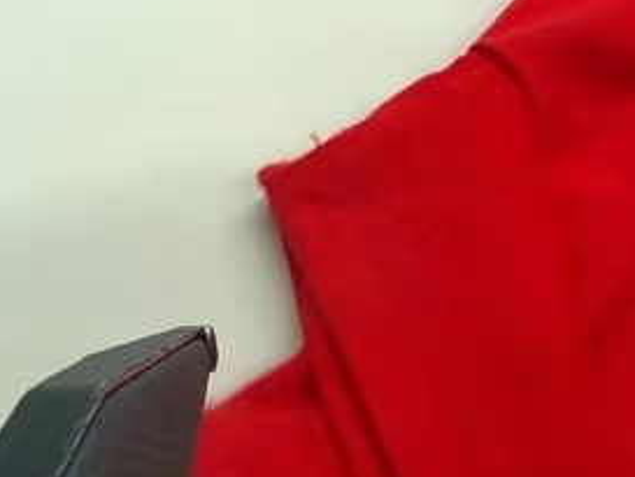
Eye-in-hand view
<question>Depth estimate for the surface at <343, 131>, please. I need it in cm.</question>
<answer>18</answer>
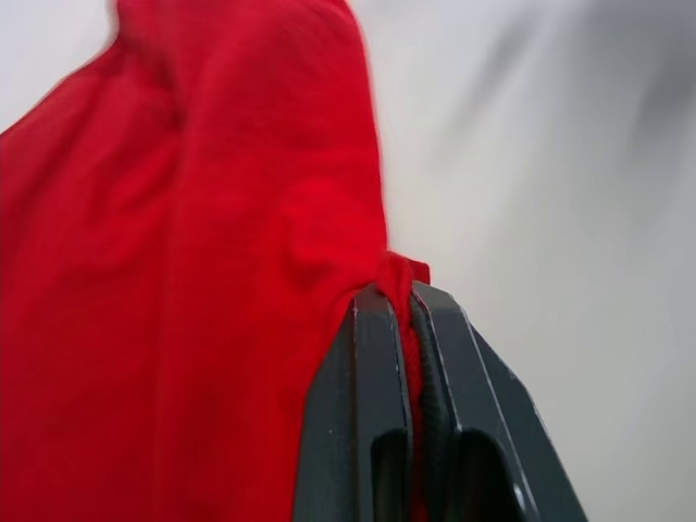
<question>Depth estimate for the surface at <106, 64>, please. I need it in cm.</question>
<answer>21</answer>
